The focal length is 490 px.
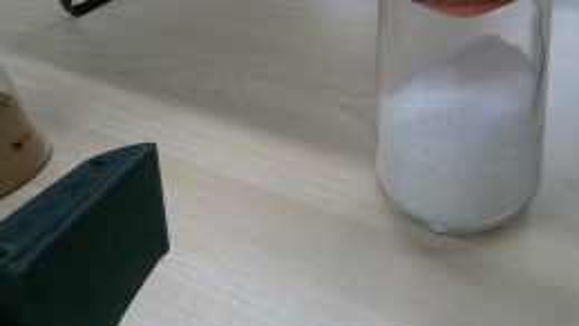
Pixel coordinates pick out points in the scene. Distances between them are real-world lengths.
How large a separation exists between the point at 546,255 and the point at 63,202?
17.7 cm

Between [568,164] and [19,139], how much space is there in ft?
0.916

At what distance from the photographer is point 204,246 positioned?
223 mm

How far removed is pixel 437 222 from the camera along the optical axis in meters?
0.200

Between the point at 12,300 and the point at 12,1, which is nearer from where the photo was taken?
the point at 12,300

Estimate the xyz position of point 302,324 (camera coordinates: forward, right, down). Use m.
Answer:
(0.187, 0.006, 0.060)

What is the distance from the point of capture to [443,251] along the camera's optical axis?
19.6 cm

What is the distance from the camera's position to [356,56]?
316 mm

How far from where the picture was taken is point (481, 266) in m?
0.188

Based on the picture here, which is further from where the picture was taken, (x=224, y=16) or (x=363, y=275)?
(x=224, y=16)

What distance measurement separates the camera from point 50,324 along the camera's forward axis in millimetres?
66

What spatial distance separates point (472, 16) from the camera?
14.5 centimetres

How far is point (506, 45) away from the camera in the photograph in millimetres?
152

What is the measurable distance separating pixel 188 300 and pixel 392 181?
0.314 ft

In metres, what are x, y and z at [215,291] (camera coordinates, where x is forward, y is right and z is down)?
(0.205, -0.029, 0.051)

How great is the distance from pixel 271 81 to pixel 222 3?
0.137m

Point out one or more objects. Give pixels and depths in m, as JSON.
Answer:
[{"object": "salt bottle", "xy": [461, 81], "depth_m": 0.160}]

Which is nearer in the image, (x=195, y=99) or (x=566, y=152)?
(x=566, y=152)
